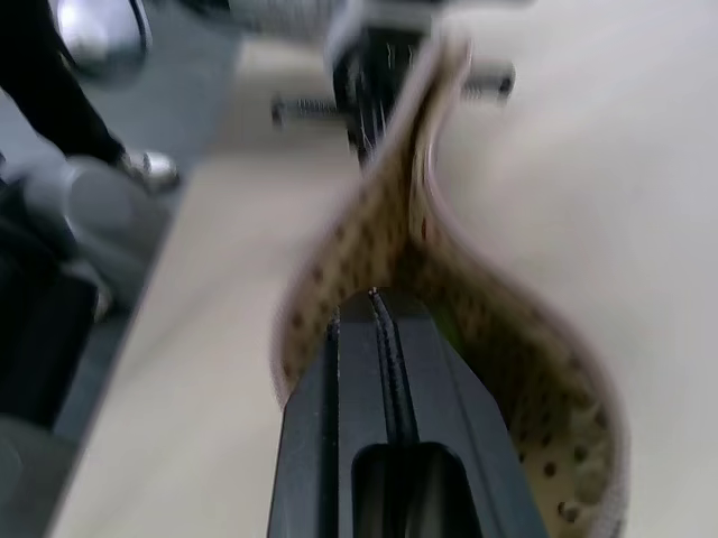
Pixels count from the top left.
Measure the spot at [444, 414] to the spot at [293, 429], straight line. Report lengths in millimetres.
approx. 21mm

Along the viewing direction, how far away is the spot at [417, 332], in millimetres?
approx. 71mm

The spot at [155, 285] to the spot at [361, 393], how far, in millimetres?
approx. 189mm

